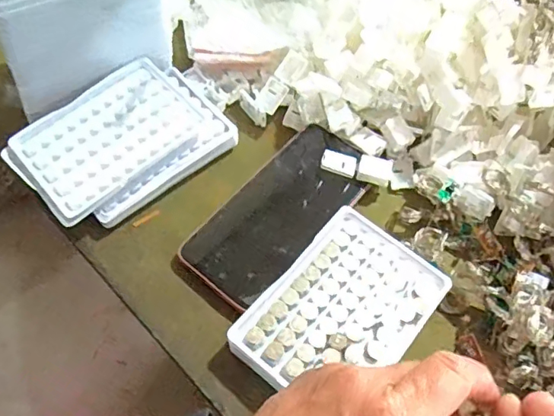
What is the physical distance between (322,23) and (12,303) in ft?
3.093

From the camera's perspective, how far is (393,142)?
16.61 inches

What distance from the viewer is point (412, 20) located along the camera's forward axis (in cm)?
40.8

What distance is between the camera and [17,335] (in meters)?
1.038

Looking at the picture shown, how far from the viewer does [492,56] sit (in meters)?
0.383

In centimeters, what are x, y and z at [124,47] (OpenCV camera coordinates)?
(-12.7, -13.3, 43.0)

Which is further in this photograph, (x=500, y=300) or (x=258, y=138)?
(x=258, y=138)

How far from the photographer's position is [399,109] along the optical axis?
1.447 feet

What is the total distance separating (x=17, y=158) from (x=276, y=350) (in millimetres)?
247

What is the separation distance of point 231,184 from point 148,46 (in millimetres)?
143

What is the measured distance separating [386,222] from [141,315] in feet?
0.651

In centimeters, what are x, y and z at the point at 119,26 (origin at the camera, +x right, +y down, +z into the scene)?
(-12.6, -14.5, 41.2)

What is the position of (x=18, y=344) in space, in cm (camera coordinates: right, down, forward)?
(-51.4, 27.0, 103.2)

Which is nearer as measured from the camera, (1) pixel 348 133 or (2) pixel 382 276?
(2) pixel 382 276

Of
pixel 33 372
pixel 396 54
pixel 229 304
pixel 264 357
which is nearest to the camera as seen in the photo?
pixel 264 357

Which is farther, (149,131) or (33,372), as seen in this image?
(33,372)

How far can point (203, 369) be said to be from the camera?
348 millimetres

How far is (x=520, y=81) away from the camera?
37.9 cm

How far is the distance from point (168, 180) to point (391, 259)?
18.3 centimetres

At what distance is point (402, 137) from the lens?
421 mm

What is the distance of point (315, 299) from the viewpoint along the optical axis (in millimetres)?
345

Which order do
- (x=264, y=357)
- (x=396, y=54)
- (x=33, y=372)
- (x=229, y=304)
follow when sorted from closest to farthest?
(x=264, y=357)
(x=229, y=304)
(x=396, y=54)
(x=33, y=372)

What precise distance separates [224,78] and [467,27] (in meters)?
0.209
